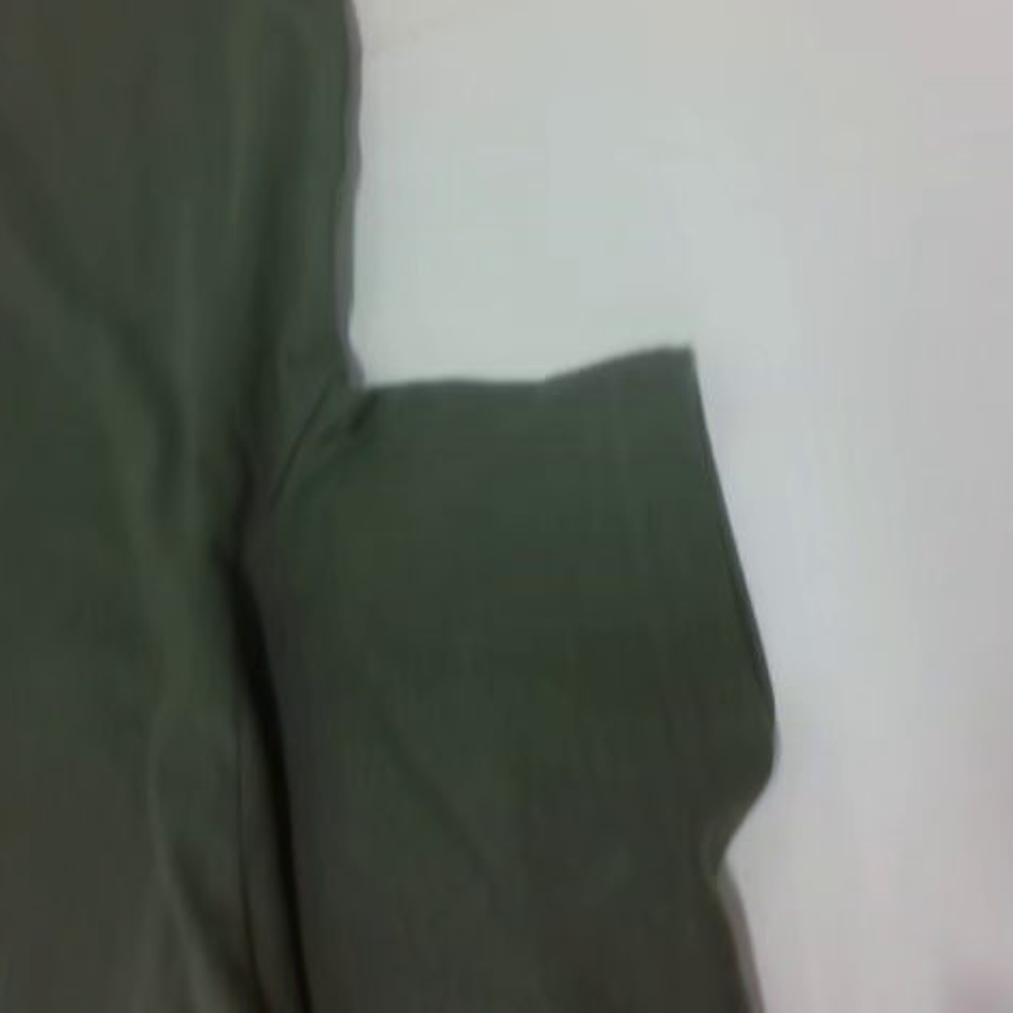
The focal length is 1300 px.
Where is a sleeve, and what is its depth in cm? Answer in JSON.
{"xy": [524, 685], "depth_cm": 29.3}
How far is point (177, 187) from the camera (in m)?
0.375
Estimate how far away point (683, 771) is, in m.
0.275
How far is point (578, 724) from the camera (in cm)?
28.6
